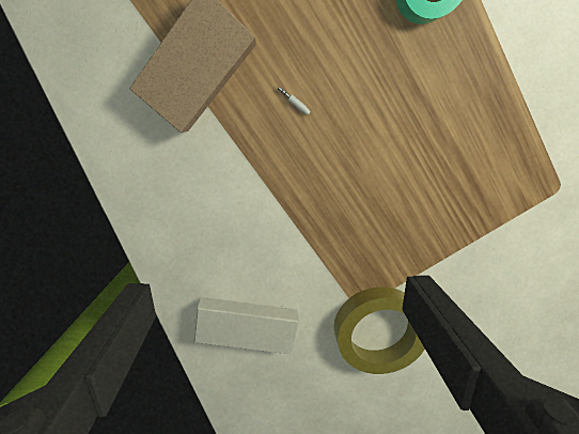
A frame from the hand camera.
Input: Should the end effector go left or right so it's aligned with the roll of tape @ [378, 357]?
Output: Hmm, right.
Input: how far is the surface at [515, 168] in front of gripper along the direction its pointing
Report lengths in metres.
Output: I'd say 0.255 m.
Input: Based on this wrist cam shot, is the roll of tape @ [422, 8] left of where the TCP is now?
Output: Nope
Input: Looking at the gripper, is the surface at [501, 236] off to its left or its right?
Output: Right, I think.
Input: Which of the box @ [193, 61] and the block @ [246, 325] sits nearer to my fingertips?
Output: My pick is the box.
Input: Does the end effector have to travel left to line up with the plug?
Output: Nope
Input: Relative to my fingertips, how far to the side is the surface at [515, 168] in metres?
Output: My estimate is 0.255 m right.
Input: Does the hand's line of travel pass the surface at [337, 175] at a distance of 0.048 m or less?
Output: Nope
